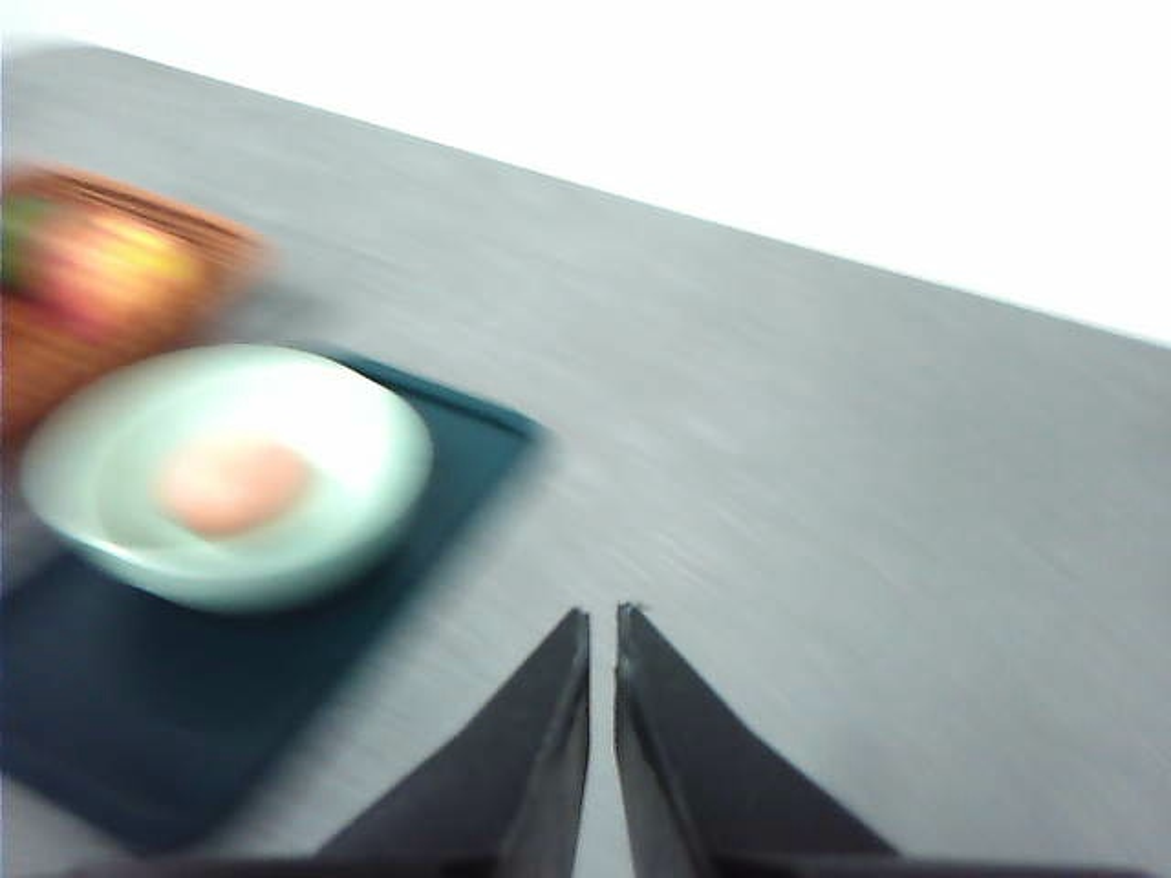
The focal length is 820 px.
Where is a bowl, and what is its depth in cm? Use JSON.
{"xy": [350, 460], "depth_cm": 36.5}
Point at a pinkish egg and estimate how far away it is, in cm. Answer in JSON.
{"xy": [231, 487], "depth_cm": 37.6}
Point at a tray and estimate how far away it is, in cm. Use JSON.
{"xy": [167, 734], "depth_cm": 30.2}
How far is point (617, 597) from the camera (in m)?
0.378
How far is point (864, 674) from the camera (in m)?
0.362
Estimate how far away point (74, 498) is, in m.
0.334
